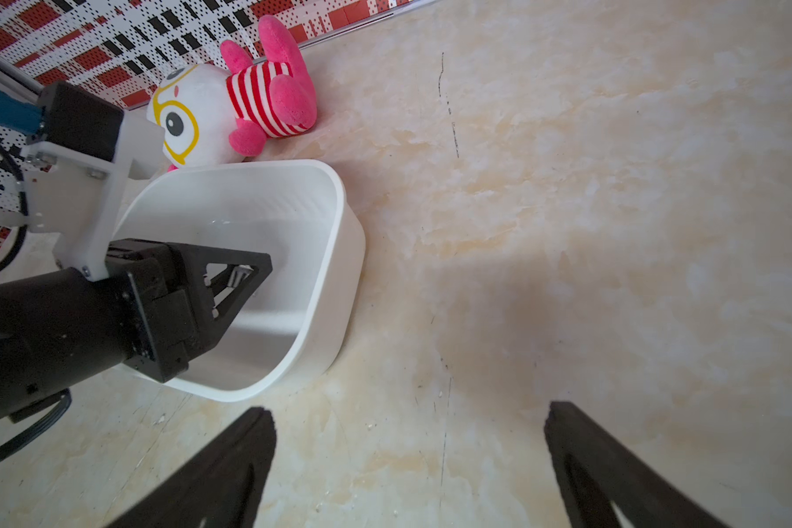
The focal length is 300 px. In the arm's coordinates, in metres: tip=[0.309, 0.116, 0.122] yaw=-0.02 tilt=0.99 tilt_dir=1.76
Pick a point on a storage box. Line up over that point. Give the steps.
Storage box: pixel (338, 206)
Spot straight below the gripper: (459, 432)
Offset right in the image ≈ -0.063 m
Offset up in the image ≈ 0.128 m
Image right, in the arm's axes = (cos(yaw), sin(yaw)) = (cos(-0.02), sin(-0.02)) = (1.000, -0.020)
Image up, in the arm's axes = (-sin(yaw), cos(yaw)) = (0.020, 1.000)
Move = offset right × image right + offset up × image up = -0.063 × (1.000, -0.020) + 0.128 × (0.020, 1.000) = (-0.060, 0.129) m
New position = tip + move = (0.309, 0.116) + (-0.060, 0.129) = (0.249, 0.245) m
Length of the move = √((-0.060)² + 0.129²) = 0.142 m
Lined up already (within 0.02 m)? 0.142 ≥ 0.02, so no
